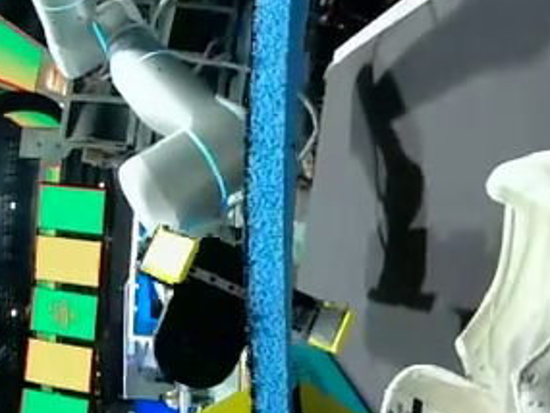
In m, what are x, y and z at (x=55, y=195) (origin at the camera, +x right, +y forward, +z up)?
(-3.691, 6.162, 0.231)

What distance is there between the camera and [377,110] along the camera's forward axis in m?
0.668

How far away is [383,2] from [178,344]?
2.593 meters

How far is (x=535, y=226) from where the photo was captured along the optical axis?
0.712ft

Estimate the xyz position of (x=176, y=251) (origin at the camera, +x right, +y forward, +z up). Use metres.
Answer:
(-0.072, 0.290, -0.032)

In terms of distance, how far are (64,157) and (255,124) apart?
7.064m

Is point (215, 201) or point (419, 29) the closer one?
point (215, 201)

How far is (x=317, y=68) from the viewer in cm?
236.6

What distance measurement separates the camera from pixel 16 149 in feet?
19.158

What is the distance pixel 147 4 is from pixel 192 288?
7.573ft

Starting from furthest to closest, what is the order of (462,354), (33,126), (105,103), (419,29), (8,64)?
(33,126)
(8,64)
(105,103)
(419,29)
(462,354)

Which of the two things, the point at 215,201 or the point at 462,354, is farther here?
the point at 215,201

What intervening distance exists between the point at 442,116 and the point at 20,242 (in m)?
7.166

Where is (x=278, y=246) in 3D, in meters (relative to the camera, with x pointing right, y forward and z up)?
(0.001, 0.063, -0.006)

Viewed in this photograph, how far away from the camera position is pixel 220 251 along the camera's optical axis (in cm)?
29.1

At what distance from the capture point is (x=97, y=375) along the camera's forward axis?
6234 mm

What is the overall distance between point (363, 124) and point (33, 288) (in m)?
7.013

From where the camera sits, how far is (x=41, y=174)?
238.89 inches

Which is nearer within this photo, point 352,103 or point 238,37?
point 352,103

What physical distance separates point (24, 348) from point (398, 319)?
24.660ft

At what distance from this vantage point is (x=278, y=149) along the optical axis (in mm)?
62

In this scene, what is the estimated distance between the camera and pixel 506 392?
0.710ft

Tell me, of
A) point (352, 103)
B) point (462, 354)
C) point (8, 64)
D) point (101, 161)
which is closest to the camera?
point (462, 354)
